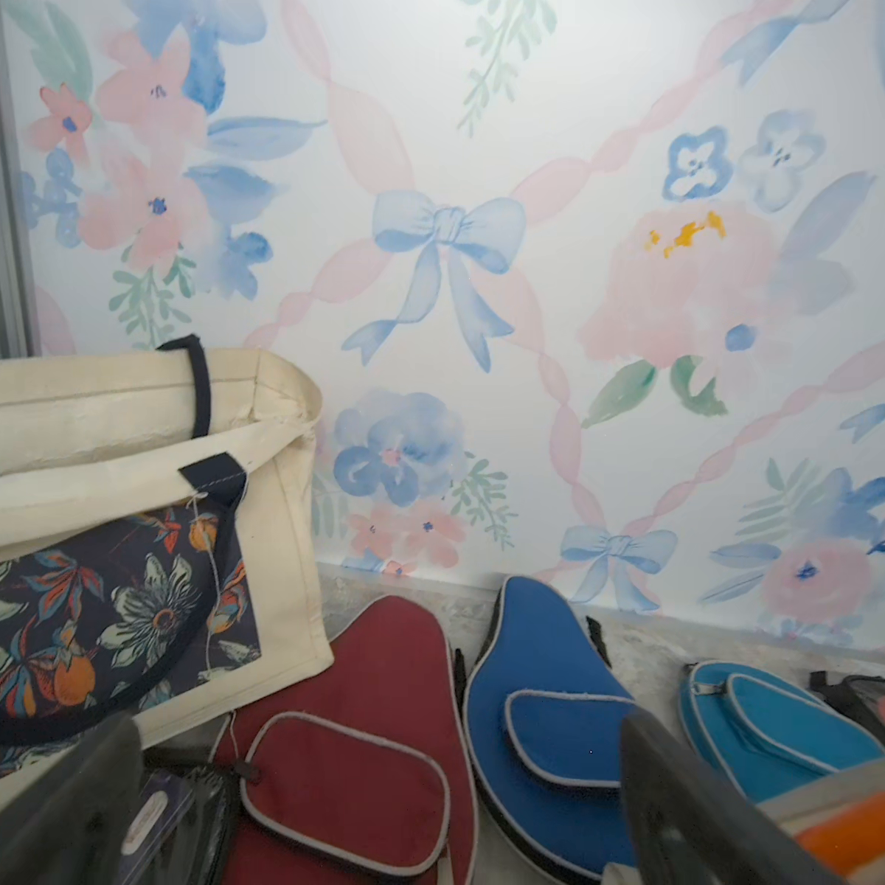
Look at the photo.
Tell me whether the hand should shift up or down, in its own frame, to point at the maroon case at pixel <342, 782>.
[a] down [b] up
a

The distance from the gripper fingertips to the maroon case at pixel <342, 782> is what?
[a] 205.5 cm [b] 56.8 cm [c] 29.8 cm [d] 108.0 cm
c

